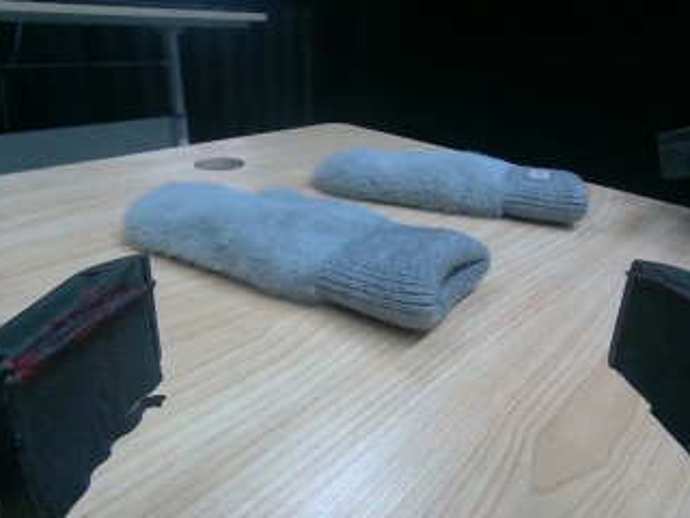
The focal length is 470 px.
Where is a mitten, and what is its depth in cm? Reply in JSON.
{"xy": [315, 251], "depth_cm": 24.6}
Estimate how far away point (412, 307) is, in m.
0.208
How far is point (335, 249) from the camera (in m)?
0.248
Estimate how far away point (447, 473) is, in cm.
15.5
